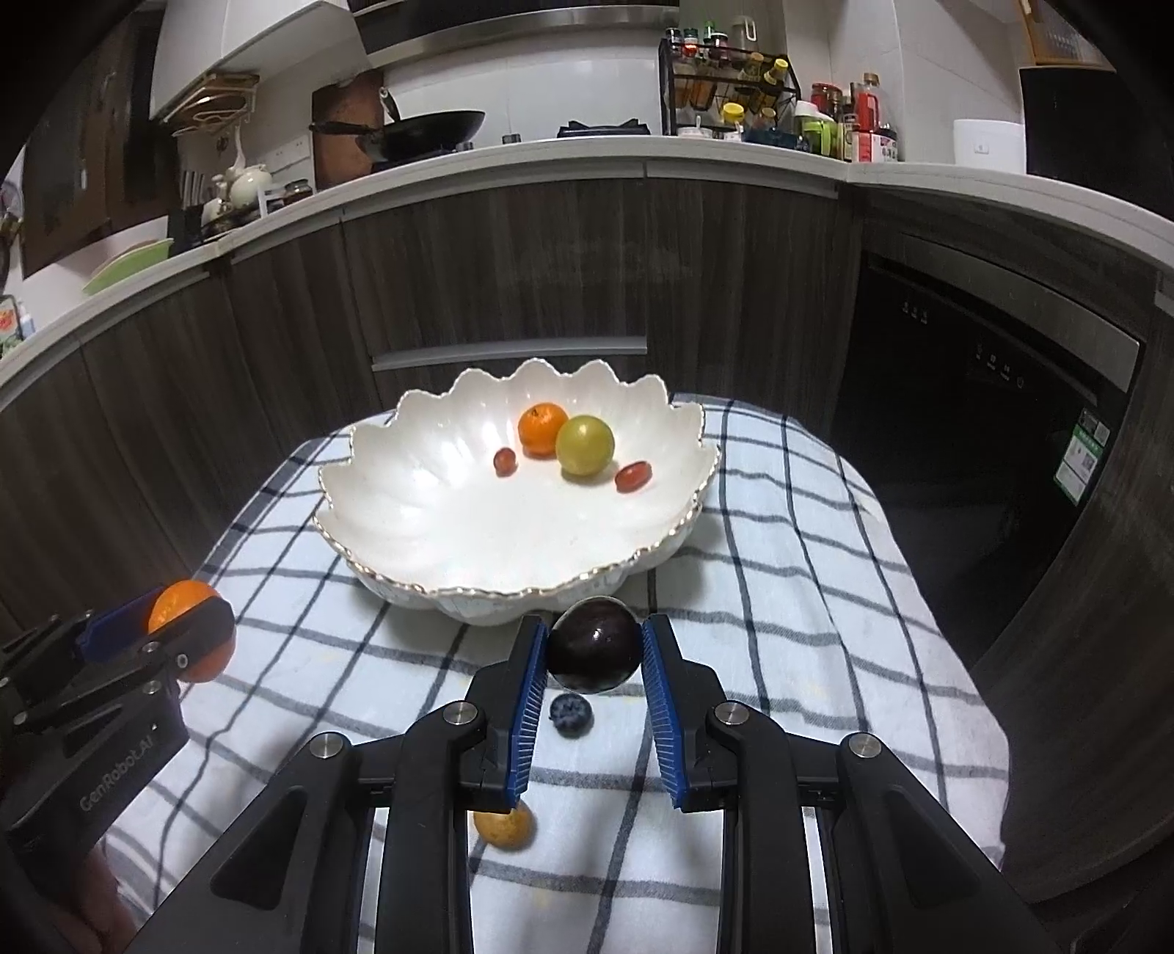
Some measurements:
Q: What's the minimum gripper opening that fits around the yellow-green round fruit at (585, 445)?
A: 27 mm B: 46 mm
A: B
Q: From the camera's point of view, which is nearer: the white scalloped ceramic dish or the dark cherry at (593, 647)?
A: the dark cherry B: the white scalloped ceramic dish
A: A
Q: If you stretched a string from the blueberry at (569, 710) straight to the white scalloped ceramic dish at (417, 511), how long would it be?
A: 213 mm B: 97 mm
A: A
